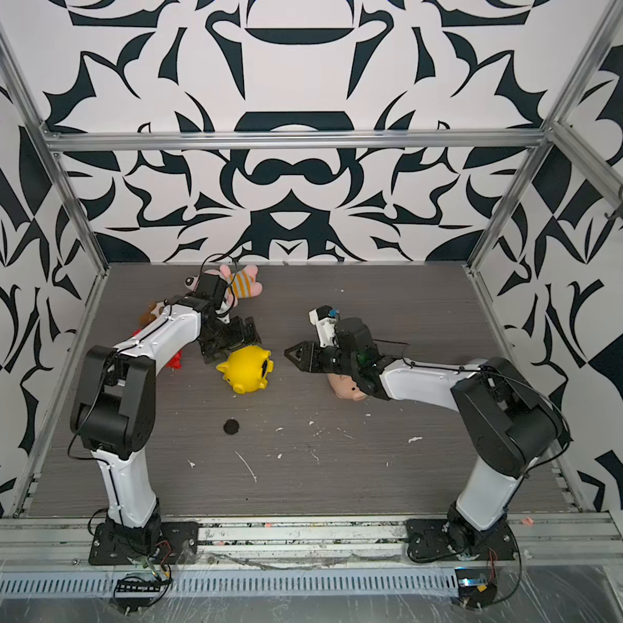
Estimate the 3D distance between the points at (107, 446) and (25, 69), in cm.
81.8
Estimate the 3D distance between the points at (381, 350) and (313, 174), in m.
0.53
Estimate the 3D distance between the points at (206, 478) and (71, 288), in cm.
65.8
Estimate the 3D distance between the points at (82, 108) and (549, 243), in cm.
114.7
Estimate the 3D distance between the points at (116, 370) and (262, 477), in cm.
44.9
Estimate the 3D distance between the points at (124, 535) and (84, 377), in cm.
31.4
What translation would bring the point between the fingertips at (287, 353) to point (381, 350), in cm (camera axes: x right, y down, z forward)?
17.5, -2.7, -16.2
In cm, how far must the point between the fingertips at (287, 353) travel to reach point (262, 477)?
27.1
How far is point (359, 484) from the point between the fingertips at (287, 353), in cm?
31.6
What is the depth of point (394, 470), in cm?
84.7
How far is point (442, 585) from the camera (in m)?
0.71
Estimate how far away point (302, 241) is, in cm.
121.7
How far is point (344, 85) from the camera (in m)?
0.87
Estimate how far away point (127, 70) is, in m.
0.84
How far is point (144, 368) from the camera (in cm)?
50.6
